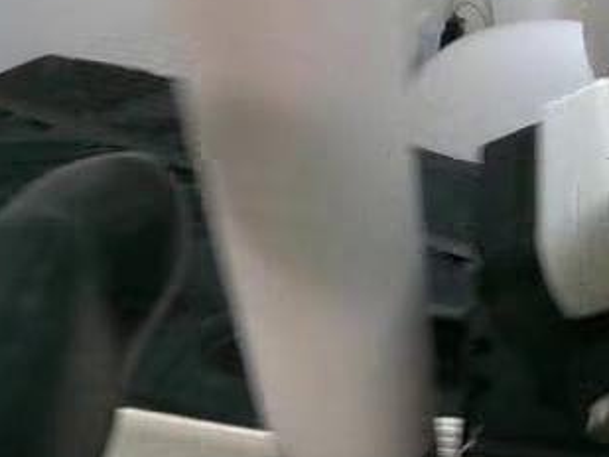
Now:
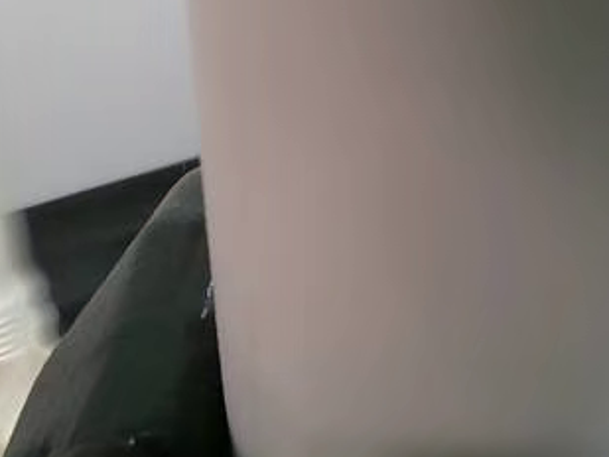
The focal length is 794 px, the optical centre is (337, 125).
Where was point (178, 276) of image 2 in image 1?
on the gripper
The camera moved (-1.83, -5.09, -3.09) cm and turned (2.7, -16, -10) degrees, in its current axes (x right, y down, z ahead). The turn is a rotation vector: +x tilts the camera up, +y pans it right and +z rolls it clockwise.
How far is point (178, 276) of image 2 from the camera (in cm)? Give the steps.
Same point in image 1: it moves with the camera, so can't triangulate
Depth by eye ~ 6.6 cm
